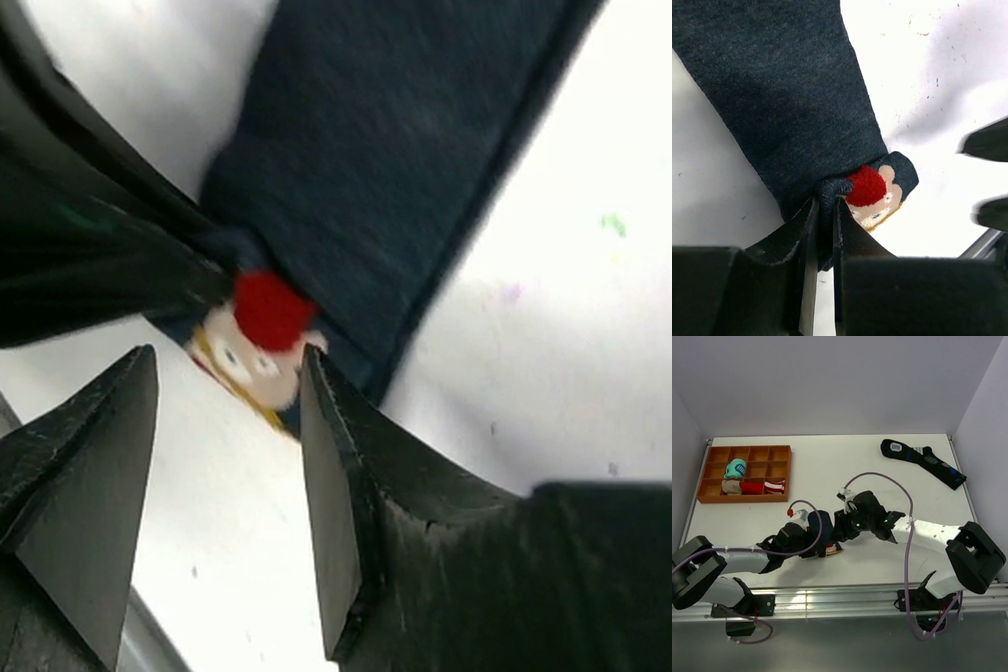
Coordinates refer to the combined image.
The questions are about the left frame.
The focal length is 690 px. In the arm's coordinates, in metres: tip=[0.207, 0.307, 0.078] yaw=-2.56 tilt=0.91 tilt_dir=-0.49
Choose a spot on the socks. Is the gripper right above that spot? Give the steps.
Socks: at (448, 74)
Where the gripper would land: (352, 322)
Error right in the picture ≈ 0.026 m
Error up in the picture ≈ 0.070 m
Picture right, in the arm's axes = (cos(yaw), sin(yaw)) = (cos(-2.56), sin(-2.56)) = (-0.836, -0.549)
Picture up, in the arm's axes = (-sin(yaw), cos(yaw)) = (0.549, -0.836)
Move = error right × picture right + error up × picture up = 0.026 × (-0.836, -0.549) + 0.070 × (0.549, -0.836) = (0.017, -0.073) m
Goal = tip + move = (0.207, 0.307) + (0.017, -0.073) = (0.224, 0.234) m
Length of the move = √(0.017² + (-0.073)²) = 0.075 m
Lined up (within 0.02 m)? 0.075 ≥ 0.02, so no
